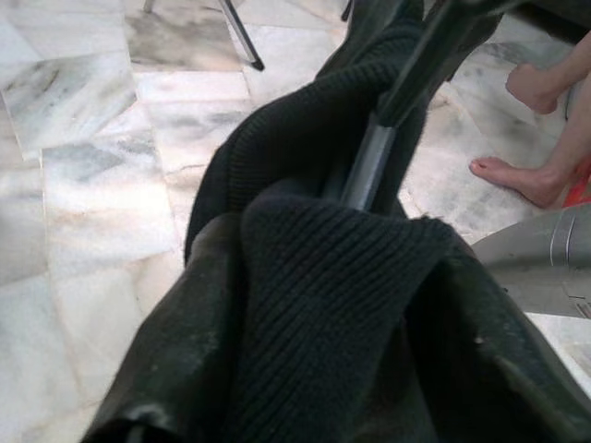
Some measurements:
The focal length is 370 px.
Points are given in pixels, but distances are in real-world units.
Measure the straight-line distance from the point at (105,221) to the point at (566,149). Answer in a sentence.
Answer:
They're about 1092mm apart.
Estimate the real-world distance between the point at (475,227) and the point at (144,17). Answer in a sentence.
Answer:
It comes to 1139mm.
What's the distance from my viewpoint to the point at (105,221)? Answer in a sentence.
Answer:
It's 819mm away.
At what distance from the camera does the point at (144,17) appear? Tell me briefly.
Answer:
1128mm or so.
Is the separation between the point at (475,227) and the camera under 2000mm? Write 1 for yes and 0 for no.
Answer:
1
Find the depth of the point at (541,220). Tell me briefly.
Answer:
317mm, roughly.
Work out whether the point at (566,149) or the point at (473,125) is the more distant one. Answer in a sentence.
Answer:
I'd go with the point at (473,125).
